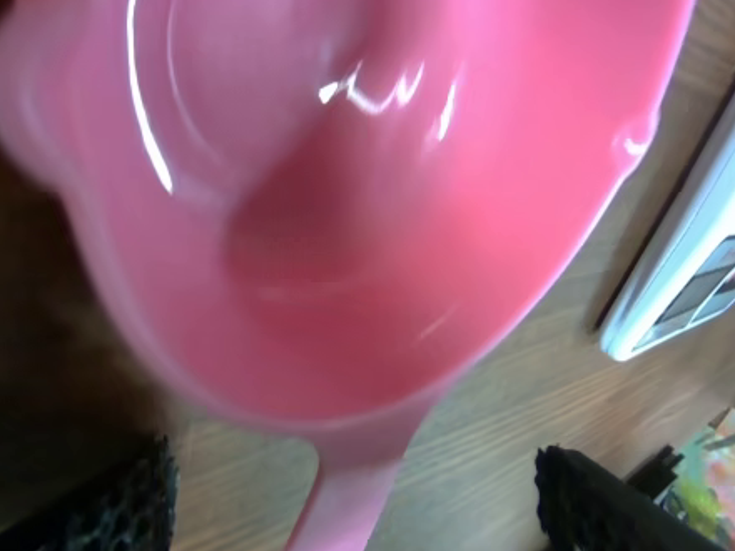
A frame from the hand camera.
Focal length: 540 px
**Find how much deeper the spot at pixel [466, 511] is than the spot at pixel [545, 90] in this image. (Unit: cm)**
16.1 centimeters.

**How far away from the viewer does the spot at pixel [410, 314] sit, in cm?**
7.6 centimeters.

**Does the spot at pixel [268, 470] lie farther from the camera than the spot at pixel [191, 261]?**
Yes.

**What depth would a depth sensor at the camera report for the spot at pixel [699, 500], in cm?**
228.5 centimeters.

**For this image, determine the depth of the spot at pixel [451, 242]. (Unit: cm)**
8.2 centimeters.

